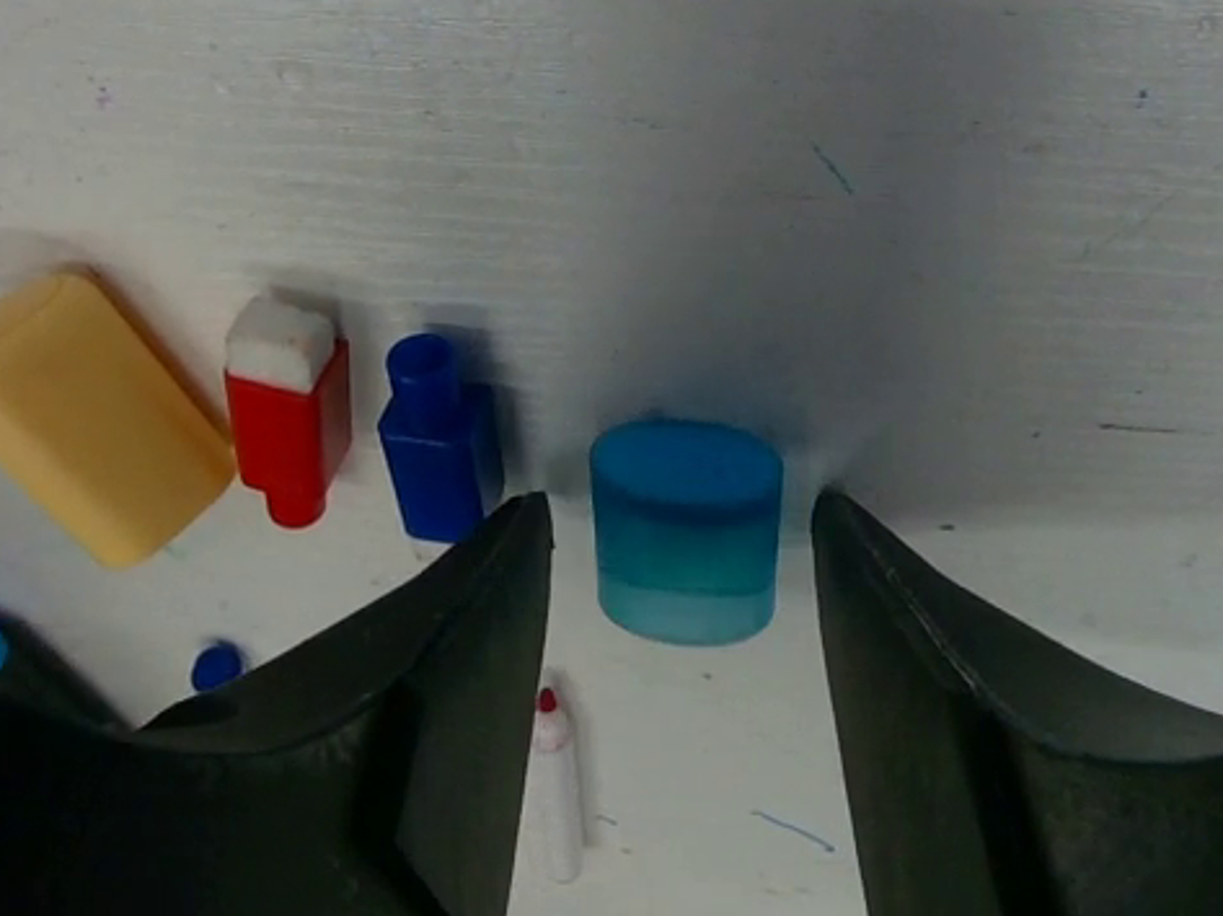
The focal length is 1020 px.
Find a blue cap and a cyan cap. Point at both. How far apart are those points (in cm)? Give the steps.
Blue cap: pixel (440, 441), depth ≈ 13.4 cm
Cyan cap: pixel (686, 542), depth ≈ 13.6 cm
Gap in the image plane ≈ 3.5 cm
Depth gap = 13.6 - 13.4 = 0.2 cm
Distance = √(gap in the image plane² + depth gap²) = √(3.5² + 0.2²) = 3.5 cm
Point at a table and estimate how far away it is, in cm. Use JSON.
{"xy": [1004, 68], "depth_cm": 10.0}
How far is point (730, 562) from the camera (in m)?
0.138
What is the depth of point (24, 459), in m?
0.134
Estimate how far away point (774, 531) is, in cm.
14.1
